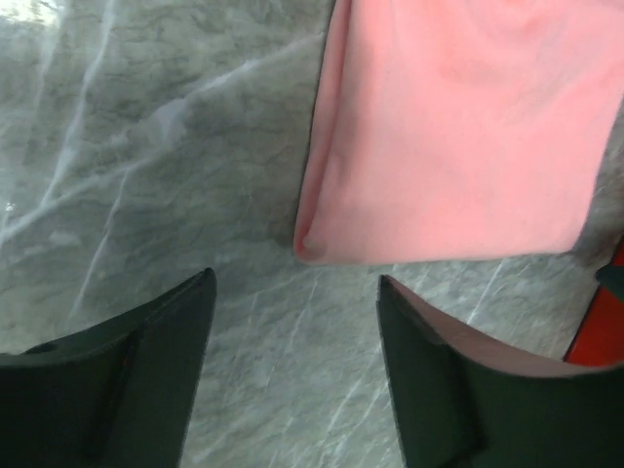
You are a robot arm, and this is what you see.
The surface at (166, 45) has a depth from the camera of 13.0 centimetres.
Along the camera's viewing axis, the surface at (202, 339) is 13.3 centimetres out.
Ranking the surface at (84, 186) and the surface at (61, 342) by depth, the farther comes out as the surface at (84, 186).
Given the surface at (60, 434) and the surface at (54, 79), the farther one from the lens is the surface at (54, 79).
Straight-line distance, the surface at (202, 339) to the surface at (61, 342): 5.6 centimetres.
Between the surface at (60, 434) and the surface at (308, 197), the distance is 12.5 centimetres.
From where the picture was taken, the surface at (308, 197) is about 16.9 centimetres away.
